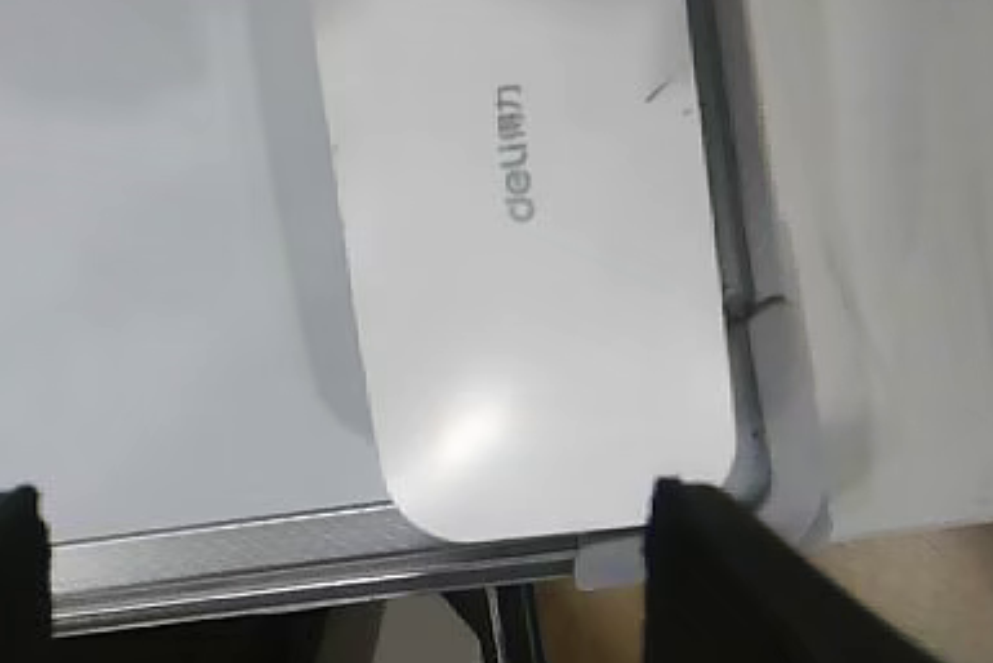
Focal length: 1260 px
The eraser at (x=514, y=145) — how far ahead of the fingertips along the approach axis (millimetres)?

Approx. 98 mm.

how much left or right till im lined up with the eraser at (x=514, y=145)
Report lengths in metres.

Roughly 0.030 m right for the eraser at (x=514, y=145).

